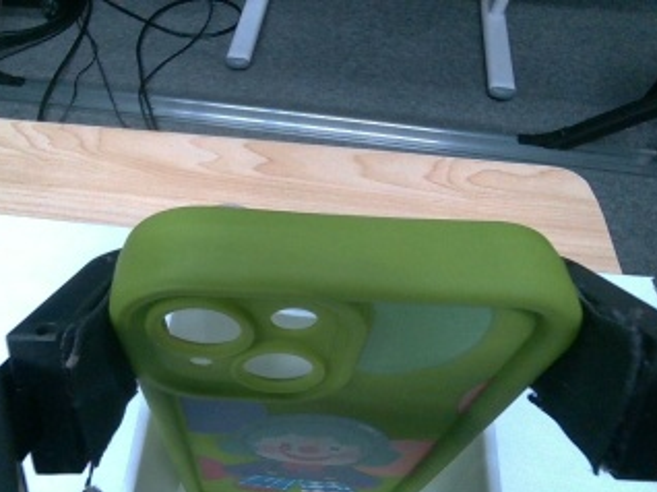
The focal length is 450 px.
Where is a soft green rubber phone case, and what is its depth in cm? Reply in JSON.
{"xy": [337, 337], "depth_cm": 7.3}
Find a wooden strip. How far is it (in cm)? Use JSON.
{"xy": [17, 168], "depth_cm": 31.8}
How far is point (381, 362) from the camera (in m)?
0.079
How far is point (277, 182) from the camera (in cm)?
31.2
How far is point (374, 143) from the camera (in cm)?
116.0
